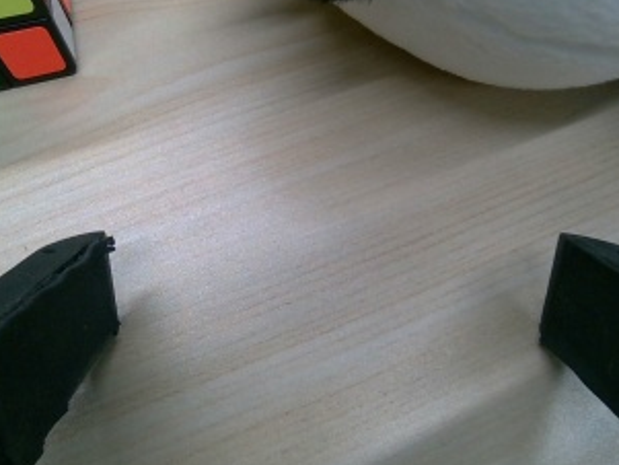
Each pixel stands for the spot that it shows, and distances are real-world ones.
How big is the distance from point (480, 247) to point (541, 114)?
0.157 ft

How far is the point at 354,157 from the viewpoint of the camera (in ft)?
0.384

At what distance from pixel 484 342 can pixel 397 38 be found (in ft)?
0.232

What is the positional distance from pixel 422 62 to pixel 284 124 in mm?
47

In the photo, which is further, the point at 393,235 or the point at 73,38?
the point at 73,38

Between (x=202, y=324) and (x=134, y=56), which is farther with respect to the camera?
(x=134, y=56)

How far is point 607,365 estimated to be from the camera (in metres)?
0.074

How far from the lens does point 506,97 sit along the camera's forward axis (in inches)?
5.04

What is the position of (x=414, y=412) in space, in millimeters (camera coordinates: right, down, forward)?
(21, 36, 90)

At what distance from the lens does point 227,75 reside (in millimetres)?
128

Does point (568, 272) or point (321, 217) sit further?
point (321, 217)

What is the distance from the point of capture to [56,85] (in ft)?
0.407

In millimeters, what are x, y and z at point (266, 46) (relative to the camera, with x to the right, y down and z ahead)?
(-13, -56, 134)

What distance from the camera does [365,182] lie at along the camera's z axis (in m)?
0.114

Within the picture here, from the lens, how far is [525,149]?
12.0 cm

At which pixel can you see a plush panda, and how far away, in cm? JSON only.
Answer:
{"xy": [533, 29], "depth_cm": 8.1}

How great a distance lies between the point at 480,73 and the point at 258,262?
0.065m

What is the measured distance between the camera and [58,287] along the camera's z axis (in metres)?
0.066
